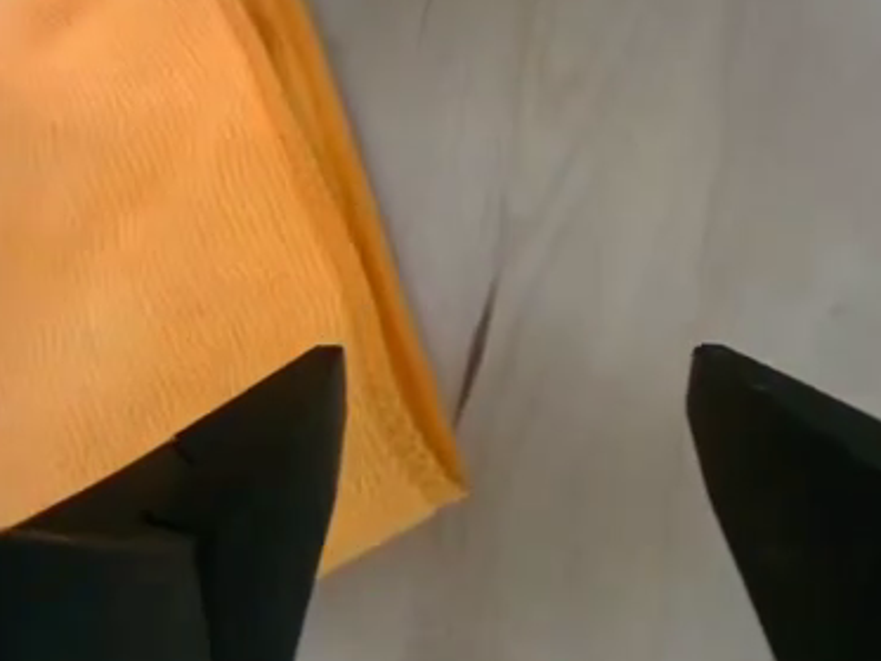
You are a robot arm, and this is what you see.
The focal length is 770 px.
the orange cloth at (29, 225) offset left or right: Left: 9.6 cm
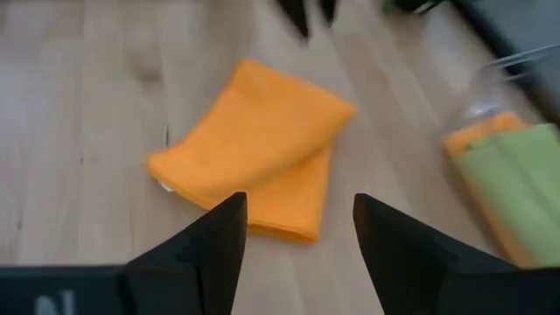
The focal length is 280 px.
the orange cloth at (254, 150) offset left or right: Left: 3.9 cm
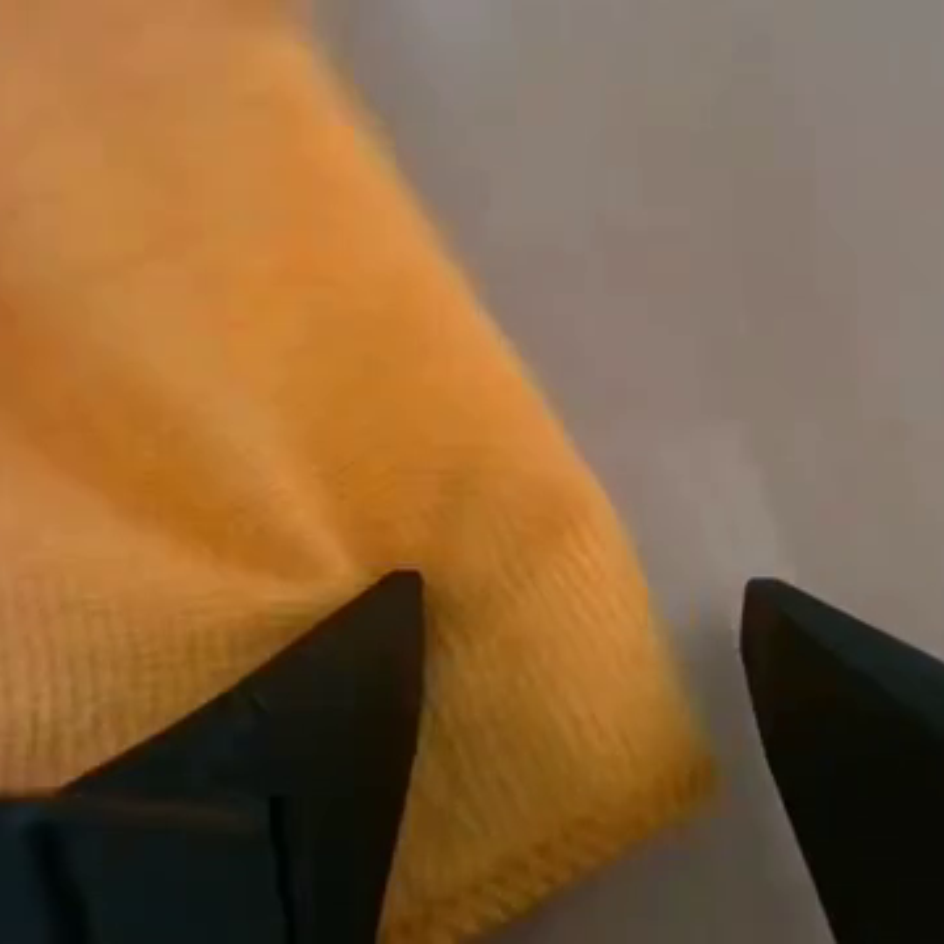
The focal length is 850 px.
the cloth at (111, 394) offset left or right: Left: 6.8 cm
